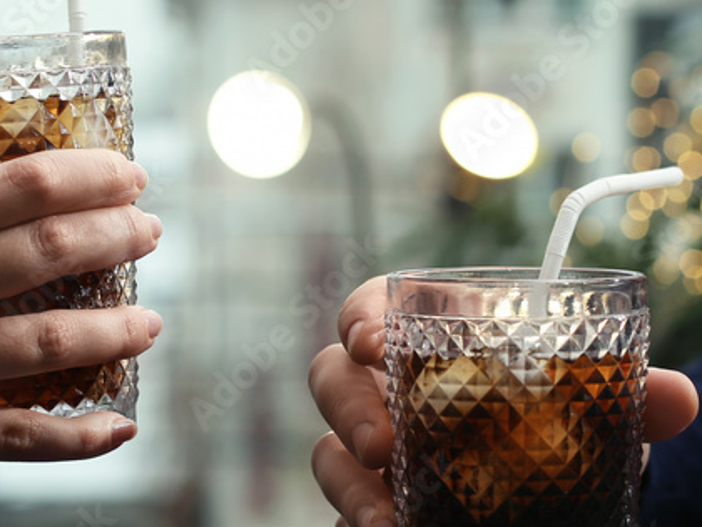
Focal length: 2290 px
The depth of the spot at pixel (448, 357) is 27.8 in.
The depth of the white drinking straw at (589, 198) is 28.3 in.
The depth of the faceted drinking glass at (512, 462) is 27.6 in.
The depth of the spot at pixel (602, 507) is 28.0 in.
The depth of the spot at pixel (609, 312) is 27.9 in.
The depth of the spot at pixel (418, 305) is 28.3 in.
